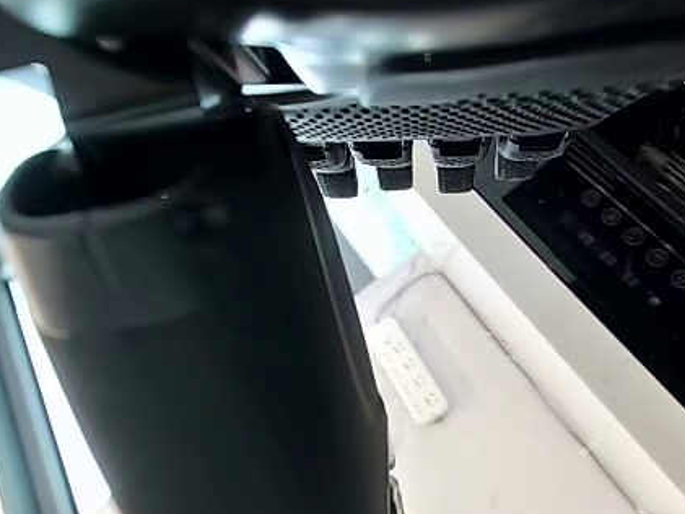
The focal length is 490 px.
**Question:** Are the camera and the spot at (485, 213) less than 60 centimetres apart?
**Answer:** yep

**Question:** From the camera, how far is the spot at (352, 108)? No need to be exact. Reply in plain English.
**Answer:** From the look of it, the spot at (352, 108) is 8 centimetres from the camera.

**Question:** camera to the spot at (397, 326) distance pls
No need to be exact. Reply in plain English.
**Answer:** The camera's distance to the spot at (397, 326) comes out to 96 centimetres.

